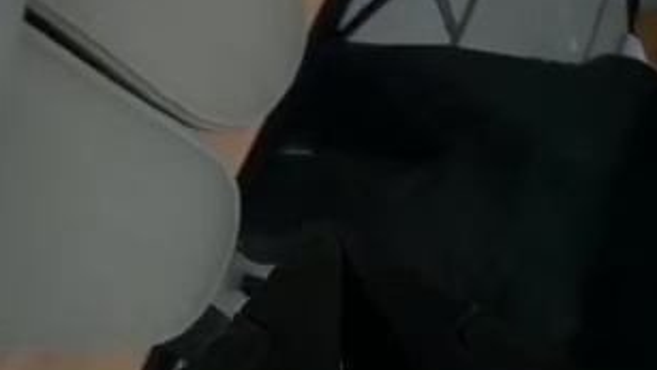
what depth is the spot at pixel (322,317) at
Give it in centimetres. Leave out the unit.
7.4

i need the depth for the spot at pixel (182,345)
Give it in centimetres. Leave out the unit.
29.2

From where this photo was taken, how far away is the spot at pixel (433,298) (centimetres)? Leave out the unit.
8.1

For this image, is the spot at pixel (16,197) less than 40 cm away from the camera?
Yep

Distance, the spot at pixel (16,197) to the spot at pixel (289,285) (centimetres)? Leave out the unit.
13.0

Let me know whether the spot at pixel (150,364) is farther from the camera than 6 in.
Yep

